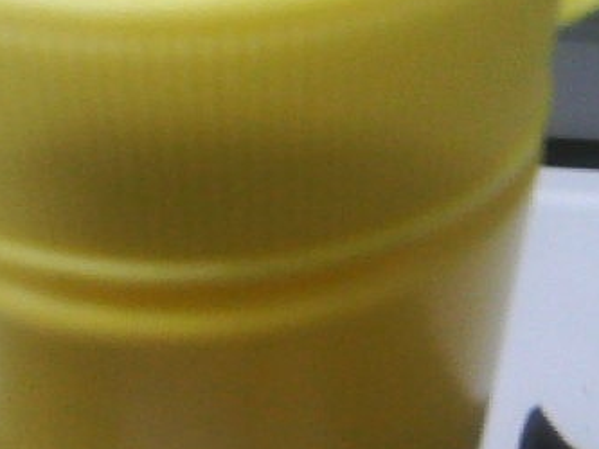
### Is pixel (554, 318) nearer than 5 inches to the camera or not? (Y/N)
N.

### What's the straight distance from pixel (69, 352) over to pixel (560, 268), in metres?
Around 0.244 metres.

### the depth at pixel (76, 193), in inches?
Around 2.8 inches.

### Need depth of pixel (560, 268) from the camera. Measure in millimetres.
Around 295 millimetres.

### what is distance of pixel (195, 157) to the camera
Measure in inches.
Around 2.8 inches.

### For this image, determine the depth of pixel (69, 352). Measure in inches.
Around 2.9 inches.

